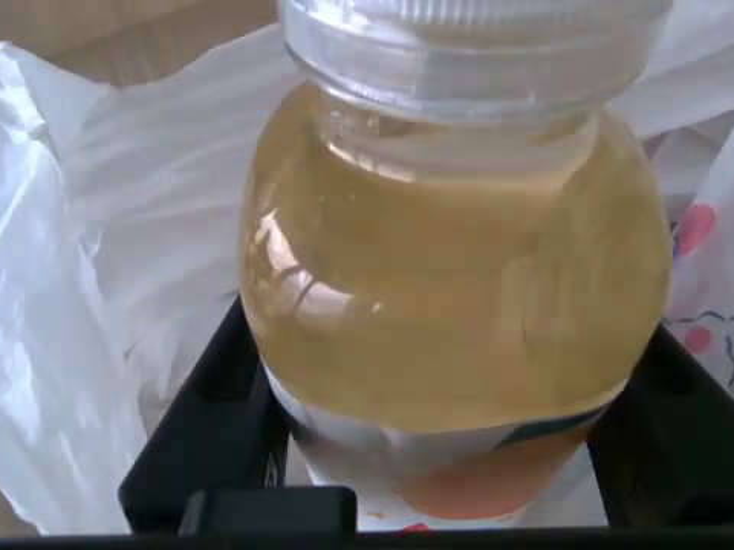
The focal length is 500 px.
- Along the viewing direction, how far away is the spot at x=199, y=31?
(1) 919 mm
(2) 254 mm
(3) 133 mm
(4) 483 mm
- 4
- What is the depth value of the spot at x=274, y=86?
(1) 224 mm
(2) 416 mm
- 1
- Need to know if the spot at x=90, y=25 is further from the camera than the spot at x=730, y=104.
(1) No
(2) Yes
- 2
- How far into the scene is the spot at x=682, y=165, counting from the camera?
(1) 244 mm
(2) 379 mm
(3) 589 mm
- 1
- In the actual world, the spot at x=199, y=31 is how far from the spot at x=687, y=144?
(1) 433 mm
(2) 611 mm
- 1
